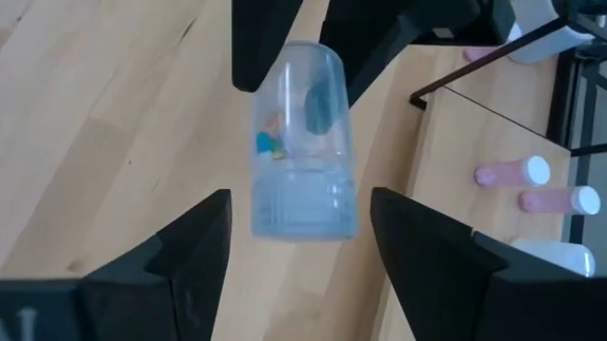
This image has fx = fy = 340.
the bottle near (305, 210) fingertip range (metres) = 0.021
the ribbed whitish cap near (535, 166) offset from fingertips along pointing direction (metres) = 0.189
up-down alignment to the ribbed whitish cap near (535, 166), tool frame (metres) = down 0.069
